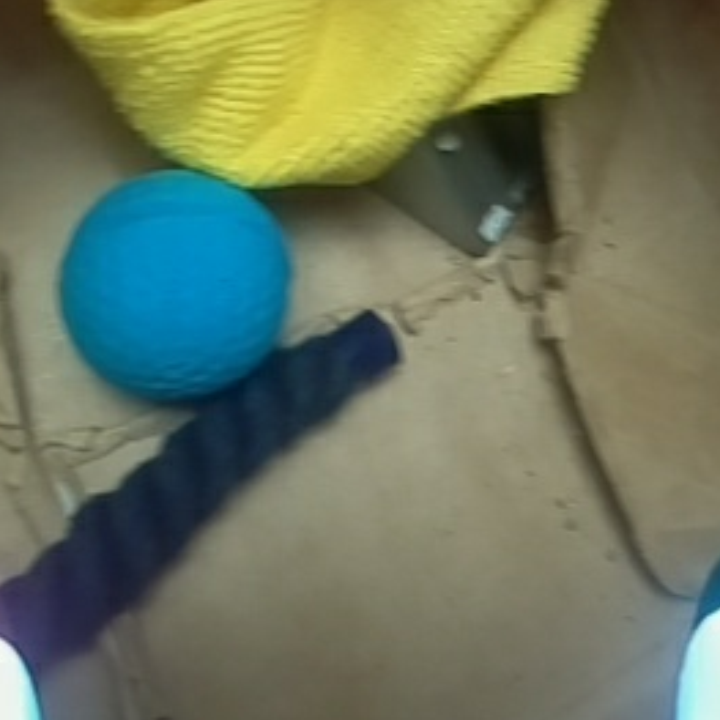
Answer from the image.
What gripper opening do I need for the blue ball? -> My estimate is 4.0 cm.
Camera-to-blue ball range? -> Roughly 15.7 cm.
